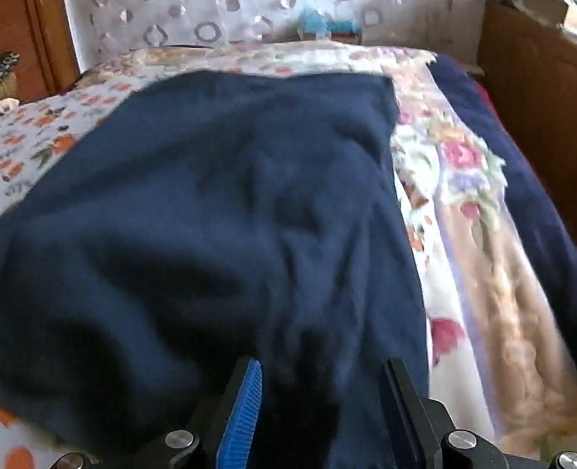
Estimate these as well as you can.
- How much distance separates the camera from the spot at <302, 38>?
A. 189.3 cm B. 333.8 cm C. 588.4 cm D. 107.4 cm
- A.
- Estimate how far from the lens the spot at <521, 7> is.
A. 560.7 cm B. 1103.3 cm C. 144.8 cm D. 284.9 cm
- C.
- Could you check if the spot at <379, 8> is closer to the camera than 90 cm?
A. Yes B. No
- B.
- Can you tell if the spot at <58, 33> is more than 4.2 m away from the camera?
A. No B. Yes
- A.
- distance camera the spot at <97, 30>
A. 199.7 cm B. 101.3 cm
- A.
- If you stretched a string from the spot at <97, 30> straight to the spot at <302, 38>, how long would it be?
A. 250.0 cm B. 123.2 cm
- B.
